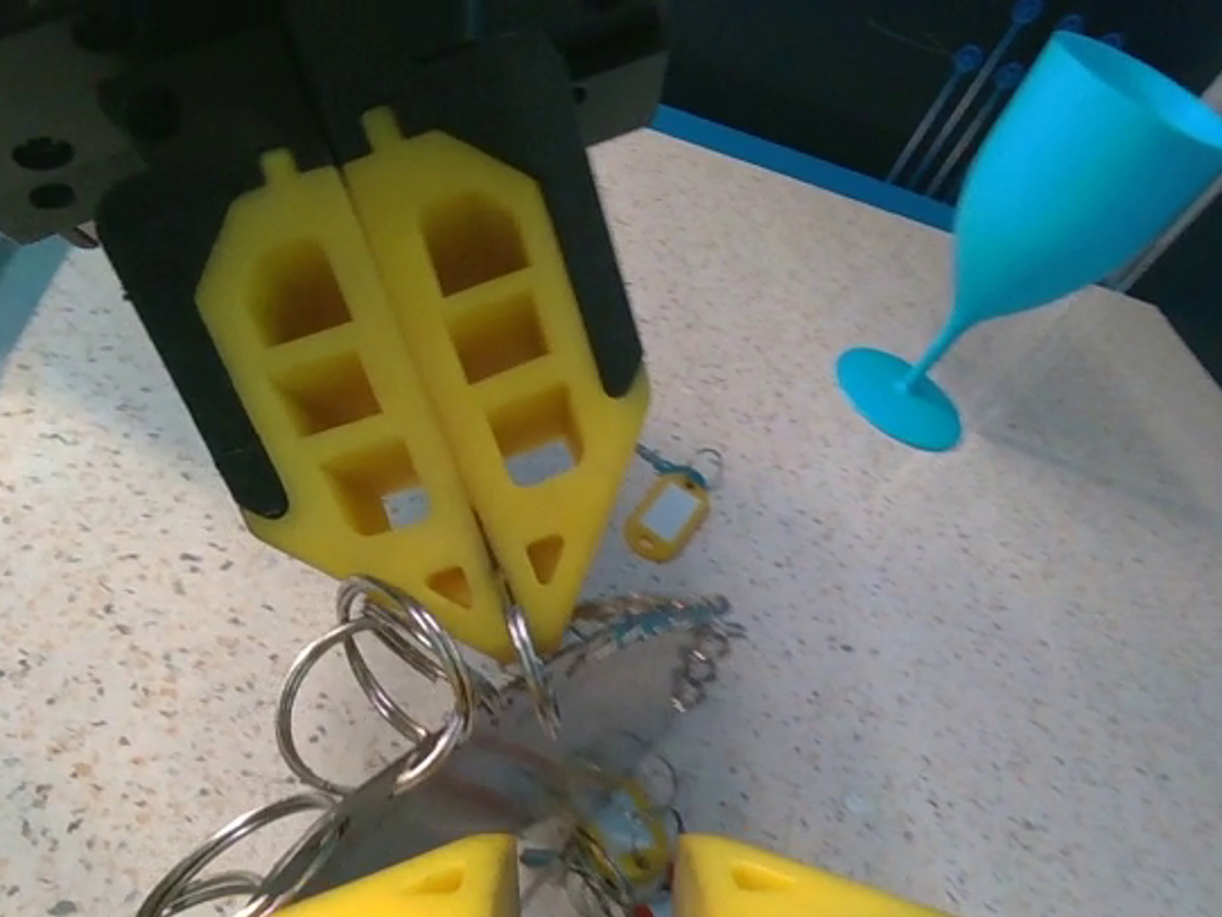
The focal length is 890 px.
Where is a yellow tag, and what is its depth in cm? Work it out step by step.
Pixel: (674, 509)
Endpoints: (642, 499), (693, 537)
Apparent size = sqrt((693 - 642)**2 + (537 - 499)**2) = 64 px
Physical size ~ 2.4 cm
Depth = focal length * physical size / apparent size = 890 * 2.4 / 64 = 33.4 cm
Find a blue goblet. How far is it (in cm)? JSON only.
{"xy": [1101, 147], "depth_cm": 32.3}
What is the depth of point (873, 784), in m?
0.293
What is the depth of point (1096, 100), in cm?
31.7
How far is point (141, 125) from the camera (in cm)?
9.2
